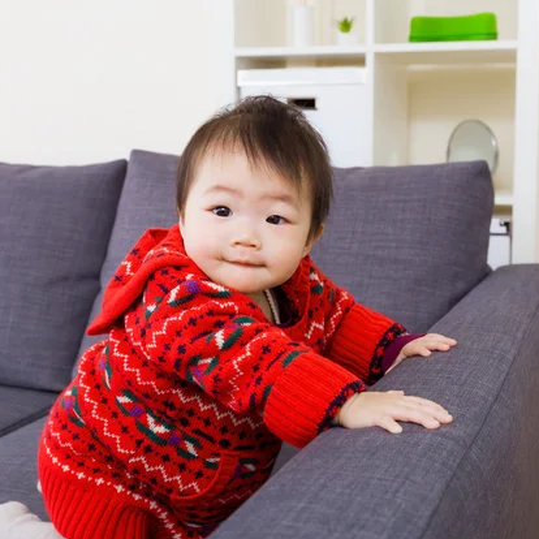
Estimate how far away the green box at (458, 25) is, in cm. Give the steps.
Endpoints: (409, 29), (497, 26)
True size ≈ 19.2 cm
Apparent size = √((497 − 409)² + (29 − 26)²) = 88 px
Focal length ≈ 940 px
Distance = focal length × true size / apparent size = 940 × 19.2 / 88 = 205.1 cm
